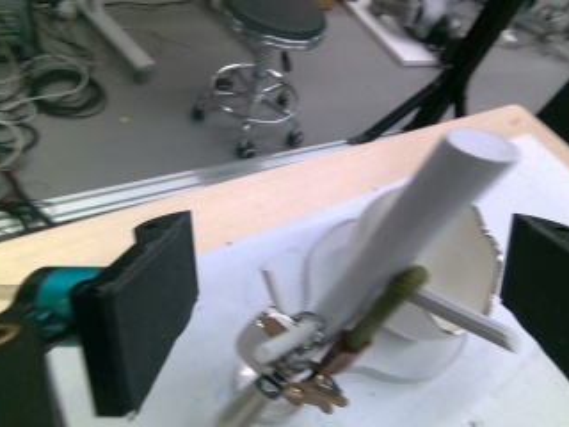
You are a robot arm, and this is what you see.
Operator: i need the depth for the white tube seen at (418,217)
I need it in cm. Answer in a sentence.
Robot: The camera is 11.9 centimetres from the white tube seen at (418,217).
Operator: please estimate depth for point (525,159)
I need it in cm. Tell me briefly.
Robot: Approximately 60.1 centimetres.
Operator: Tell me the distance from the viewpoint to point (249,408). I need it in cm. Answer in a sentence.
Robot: The camera is 23.3 centimetres from point (249,408).
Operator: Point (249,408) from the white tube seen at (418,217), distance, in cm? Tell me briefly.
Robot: Close to 17.4 centimetres.
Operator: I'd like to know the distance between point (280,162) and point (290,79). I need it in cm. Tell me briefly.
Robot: 55.2 centimetres or so.
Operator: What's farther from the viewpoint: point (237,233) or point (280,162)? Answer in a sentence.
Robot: Point (280,162) is the more distant one.
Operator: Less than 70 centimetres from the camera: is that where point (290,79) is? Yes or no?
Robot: no
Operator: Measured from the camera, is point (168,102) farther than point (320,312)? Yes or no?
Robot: yes
